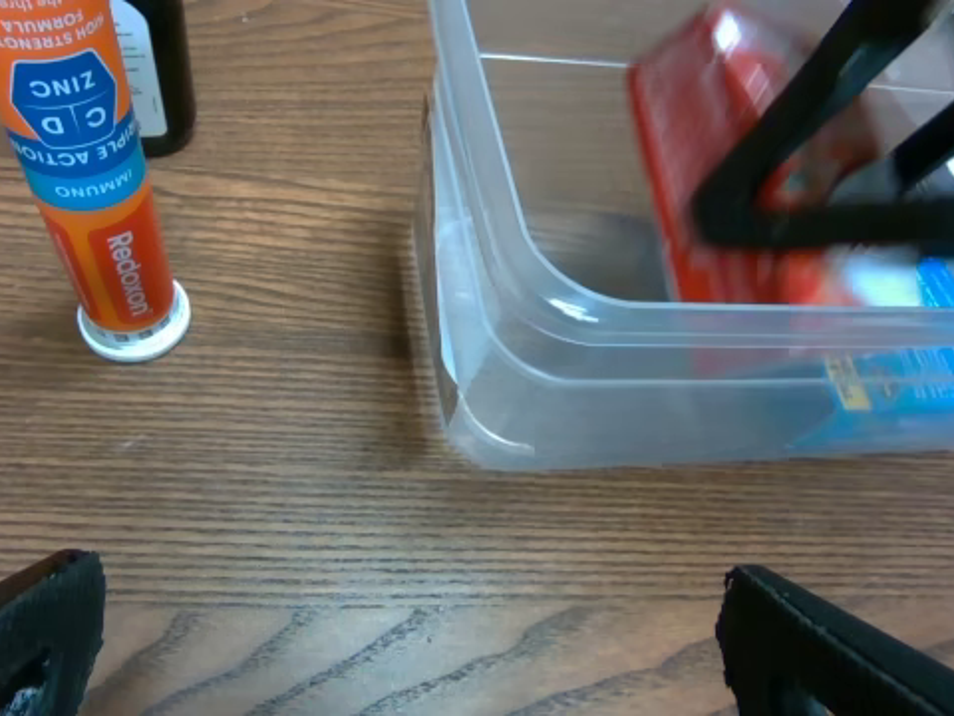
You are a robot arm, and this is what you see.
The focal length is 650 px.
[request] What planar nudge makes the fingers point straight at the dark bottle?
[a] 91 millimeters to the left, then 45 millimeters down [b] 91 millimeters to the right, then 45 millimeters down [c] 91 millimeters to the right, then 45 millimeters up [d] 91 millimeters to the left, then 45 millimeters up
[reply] d
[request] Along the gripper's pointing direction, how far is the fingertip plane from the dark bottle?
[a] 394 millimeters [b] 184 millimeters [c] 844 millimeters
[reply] b
